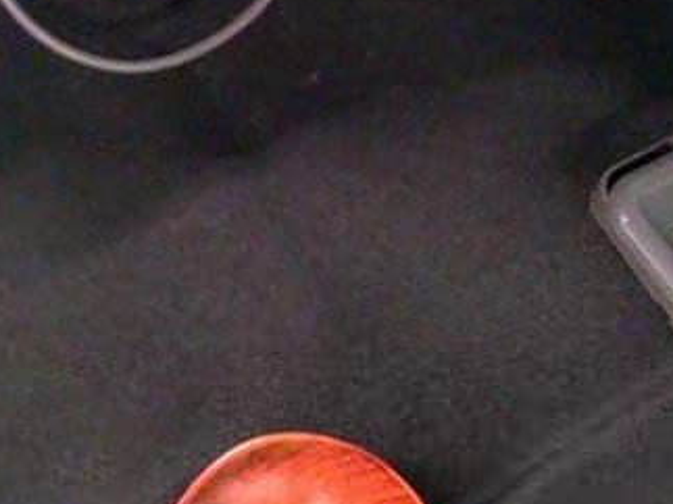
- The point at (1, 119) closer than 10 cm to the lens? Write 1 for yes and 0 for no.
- 0
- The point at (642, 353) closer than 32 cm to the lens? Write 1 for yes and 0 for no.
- 1
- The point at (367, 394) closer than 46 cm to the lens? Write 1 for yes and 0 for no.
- 1
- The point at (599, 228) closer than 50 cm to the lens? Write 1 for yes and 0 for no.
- 1
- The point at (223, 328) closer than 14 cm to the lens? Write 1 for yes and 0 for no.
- 0
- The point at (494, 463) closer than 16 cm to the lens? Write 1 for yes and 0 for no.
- 0
